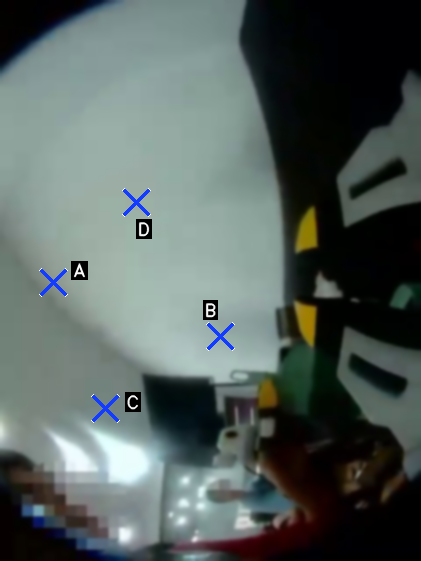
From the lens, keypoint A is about 101.3 centimeters away.
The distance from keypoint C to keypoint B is 137.1 centimeters.
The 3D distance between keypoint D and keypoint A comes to 103.6 centimeters.
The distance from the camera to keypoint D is 63.3 centimeters.
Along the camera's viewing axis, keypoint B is 135.1 centimeters out.
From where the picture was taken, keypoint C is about 123.6 centimeters away.
